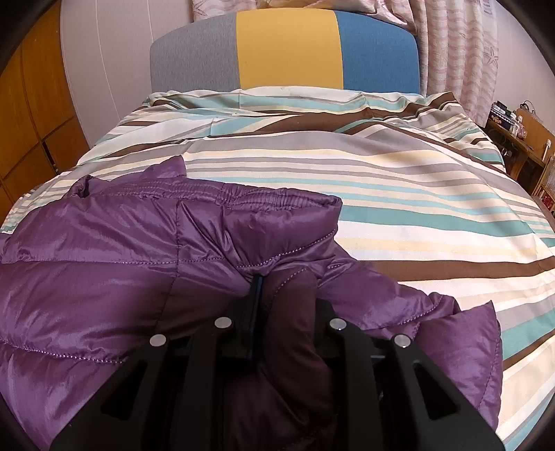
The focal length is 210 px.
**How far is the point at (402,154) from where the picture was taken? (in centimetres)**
approx. 19.3 centimetres

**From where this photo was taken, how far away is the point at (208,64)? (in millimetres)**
approx. 578 millimetres

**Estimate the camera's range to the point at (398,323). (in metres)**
approx. 0.092 metres

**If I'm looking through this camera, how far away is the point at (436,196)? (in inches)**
approx. 6.6 inches

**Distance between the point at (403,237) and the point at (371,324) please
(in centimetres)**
approx. 8.1 centimetres

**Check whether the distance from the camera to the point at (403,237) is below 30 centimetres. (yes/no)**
yes

